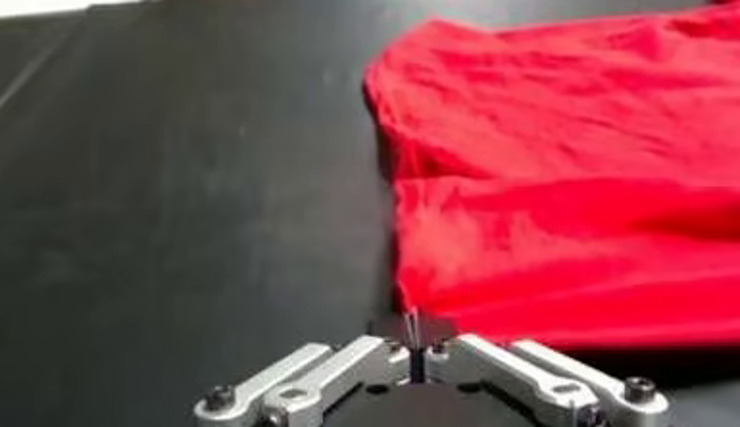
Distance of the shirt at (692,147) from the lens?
The depth is 33.4 centimeters.

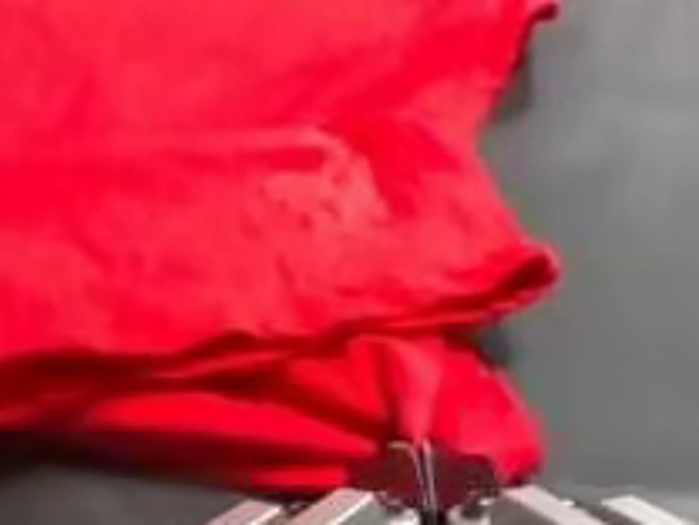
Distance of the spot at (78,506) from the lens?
The depth is 24.5 centimeters.

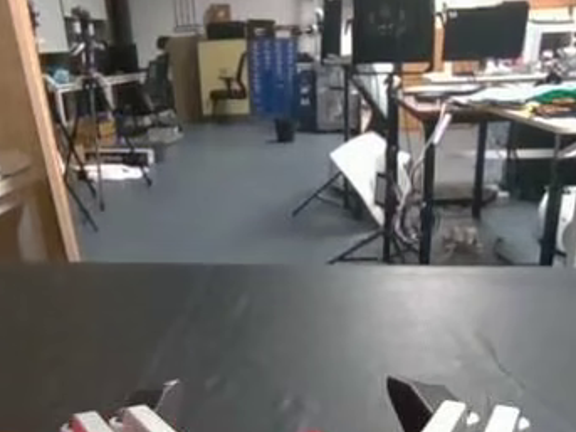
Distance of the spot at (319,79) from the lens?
The depth is 633.5 centimeters.

